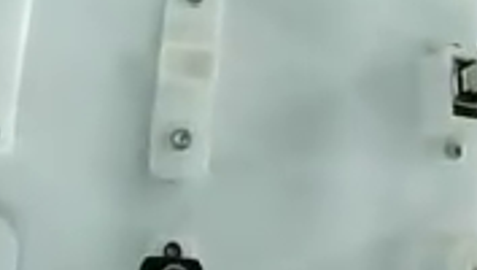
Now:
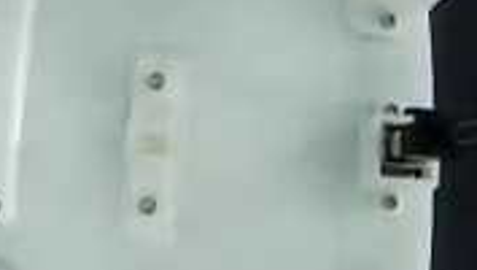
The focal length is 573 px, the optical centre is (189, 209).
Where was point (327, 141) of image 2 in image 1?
[382, 80]
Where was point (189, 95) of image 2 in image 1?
[228, 19]
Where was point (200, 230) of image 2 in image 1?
[239, 172]
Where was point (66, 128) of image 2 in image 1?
[81, 45]
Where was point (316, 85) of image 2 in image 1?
[371, 16]
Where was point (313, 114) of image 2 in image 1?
[368, 47]
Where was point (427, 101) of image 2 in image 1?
out of view
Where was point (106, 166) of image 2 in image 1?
[128, 91]
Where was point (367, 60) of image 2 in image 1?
out of view
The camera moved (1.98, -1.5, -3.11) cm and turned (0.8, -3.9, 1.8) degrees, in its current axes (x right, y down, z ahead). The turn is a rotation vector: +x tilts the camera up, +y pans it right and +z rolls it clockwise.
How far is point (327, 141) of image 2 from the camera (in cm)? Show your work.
In image 1: (382, 80)
Lens distortion: too large to triangulate
Estimated depth ≈ 18.2 cm
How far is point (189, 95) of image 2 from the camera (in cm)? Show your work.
In image 1: (228, 19)
Lens distortion: too large to triangulate
Estimated depth ≈ 18.3 cm
